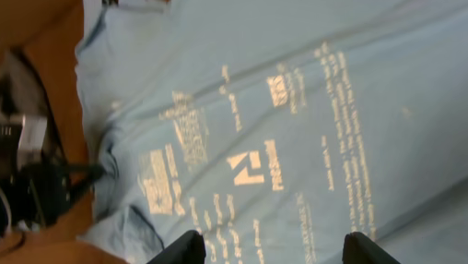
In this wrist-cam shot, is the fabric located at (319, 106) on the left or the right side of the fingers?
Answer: Right.
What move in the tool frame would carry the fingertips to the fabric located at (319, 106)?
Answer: Right 1.8 inches; down 1.1 inches; forward 8.6 inches.
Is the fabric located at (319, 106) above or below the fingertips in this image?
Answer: Above.
